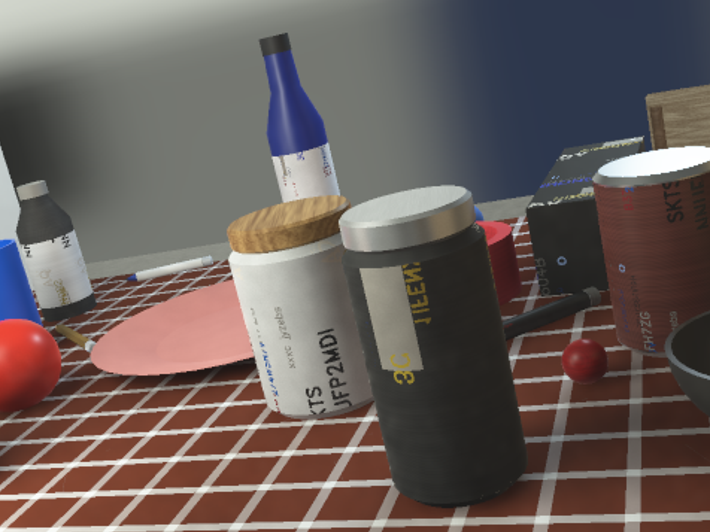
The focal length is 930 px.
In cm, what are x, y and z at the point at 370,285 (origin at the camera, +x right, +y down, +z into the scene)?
(0.7, 0.9, 41.3)

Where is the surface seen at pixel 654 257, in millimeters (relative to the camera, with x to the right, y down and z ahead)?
(168, -5, 532)

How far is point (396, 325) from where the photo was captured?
413mm

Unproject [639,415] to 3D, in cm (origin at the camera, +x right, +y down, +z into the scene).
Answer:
(14.8, 7.8, 49.1)

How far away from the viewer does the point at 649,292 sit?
540mm

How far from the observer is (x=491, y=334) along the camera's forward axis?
0.424 m

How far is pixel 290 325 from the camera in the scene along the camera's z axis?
0.552 m

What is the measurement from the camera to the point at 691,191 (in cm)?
51.8

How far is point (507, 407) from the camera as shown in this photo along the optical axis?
0.435 meters

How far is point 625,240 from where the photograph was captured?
54.0cm

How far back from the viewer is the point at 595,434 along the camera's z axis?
481 mm

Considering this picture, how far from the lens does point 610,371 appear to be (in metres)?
0.550

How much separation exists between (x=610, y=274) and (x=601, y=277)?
0.123 m

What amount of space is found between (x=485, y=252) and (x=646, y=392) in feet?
0.508

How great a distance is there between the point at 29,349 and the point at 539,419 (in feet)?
1.271
